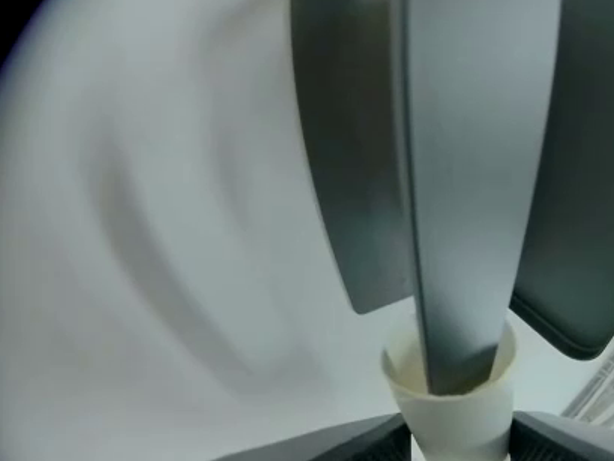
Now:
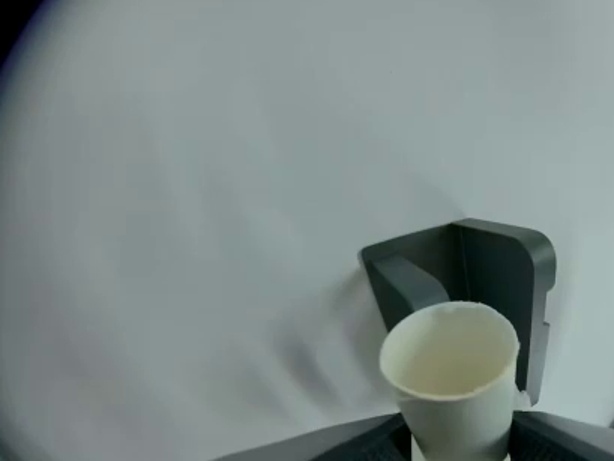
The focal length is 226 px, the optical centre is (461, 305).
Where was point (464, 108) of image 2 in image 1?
out of view
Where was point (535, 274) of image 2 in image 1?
moved
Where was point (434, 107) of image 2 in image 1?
out of view
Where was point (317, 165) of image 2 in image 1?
out of view
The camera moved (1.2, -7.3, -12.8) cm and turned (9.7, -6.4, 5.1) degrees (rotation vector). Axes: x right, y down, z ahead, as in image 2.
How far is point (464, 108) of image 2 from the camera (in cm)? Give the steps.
Same point in image 1: out of view, so can't triangulate
Depth ≈ 15.9 cm
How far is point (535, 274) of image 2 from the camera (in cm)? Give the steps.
Same point in image 1: it moved, so can't triangulate
Depth ≈ 13.2 cm
